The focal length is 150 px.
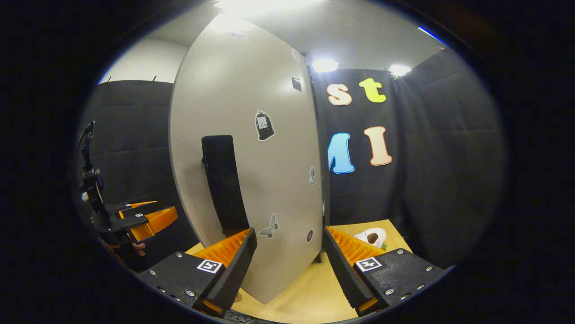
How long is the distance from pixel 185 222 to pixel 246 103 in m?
1.041

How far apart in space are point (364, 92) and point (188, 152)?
1.187m

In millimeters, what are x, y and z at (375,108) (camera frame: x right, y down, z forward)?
(644, -476, 833)

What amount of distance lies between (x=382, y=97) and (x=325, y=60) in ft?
2.054

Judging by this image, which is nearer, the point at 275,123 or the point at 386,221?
the point at 275,123

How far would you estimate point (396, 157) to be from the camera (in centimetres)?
78.0

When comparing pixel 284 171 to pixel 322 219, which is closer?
pixel 284 171

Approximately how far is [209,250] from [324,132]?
0.402m

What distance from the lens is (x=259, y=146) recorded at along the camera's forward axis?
8.12 inches

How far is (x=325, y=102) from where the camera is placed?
36.58 inches

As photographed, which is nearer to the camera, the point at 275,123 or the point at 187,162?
the point at 187,162

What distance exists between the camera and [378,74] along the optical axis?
2.638ft

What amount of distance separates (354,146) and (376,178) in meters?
0.286

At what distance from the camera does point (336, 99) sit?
0.912m

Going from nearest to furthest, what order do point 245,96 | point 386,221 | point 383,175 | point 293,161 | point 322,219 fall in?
point 245,96
point 293,161
point 322,219
point 386,221
point 383,175

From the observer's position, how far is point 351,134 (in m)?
0.874

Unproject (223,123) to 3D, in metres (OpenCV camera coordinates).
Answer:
(-0.077, -0.056, 0.150)

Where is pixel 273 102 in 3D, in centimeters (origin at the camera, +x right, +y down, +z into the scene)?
(-2.6, -12.7, 23.2)

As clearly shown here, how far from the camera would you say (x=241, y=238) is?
12.0cm

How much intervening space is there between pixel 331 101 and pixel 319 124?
697 millimetres

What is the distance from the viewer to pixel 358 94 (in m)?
0.869

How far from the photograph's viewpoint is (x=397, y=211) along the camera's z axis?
77.0 cm

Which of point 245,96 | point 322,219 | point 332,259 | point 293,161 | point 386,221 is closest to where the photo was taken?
point 332,259
